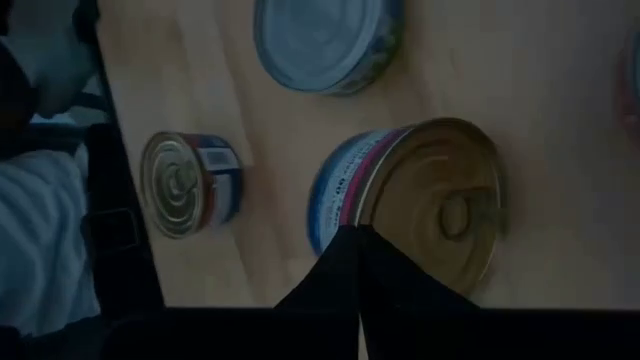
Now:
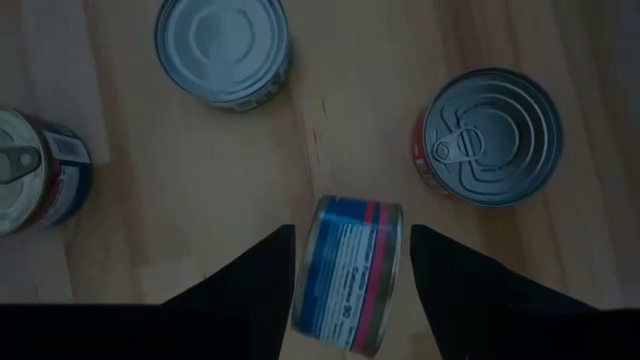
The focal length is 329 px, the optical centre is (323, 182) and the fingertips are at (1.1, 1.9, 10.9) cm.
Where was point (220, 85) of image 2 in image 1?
[318, 73]
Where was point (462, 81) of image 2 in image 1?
out of view
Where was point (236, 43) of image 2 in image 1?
[328, 20]
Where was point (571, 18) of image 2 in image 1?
out of view
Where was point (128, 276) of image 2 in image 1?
[280, 266]
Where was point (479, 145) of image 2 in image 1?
out of view
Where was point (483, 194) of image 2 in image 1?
out of view
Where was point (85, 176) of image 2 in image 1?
[237, 179]
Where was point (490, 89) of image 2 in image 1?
out of view
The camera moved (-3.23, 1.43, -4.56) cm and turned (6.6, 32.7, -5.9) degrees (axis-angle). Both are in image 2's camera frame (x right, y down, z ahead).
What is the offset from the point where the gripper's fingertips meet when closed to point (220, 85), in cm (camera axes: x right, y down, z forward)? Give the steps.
Same point in image 1: (318, 73)
Lens distortion: small
Without the rotation = (318, 73) rotated by (-6.6, -32.7, 5.9) degrees = (121, 88)
Shift in x = 121 - 220 = -99 px
Pixels from centre = 121 - 323 = -202 px
Depth = (focal length * move right - pixels from centre * move ahead) / shift = (329 * (-3.23) - (-202) * (-4.56)) / (-99) = (-1062.67 - 921.12) / (-99) = -1983.79 / (-99) = 20.0 cm
Right of the camera = (x - centre x) * depth / focal length = (220 - 323) * 20.0 / 329 = -6.3 cm
Down from the camera = (y - centre y) * depth / focal length = (85 - 182) * 20.0 / 329 = -5.9 cm
From the fingertips = (right, down, depth) - fingertips = (-6.3, -5.9, 20.0) - (1.1, 1.9, 10.9) = (-7.4, -7.8, 9.1) cm
Would the fingertips close on that exact spot? no
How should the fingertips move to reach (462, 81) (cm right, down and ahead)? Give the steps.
Same point in image 1: out of view, so can't triangulate
Depth: about 20.0 cm
Right of the camera = (x - centre x) * depth / focal length = (462 - 323) * 20.0 / 329 = 8.4 cm
Down from the camera = (y - centre y) * depth / focal length = (81 - 182) * 20.0 / 329 = -6.1 cm
From the fingertips = (right, down, depth) - fingertips = (8.4, -6.1, 20.0) - (1.1, 1.9, 10.9) = (7.3, -8.0, 9.1) cm
Would the fingertips close on that exact spot? no
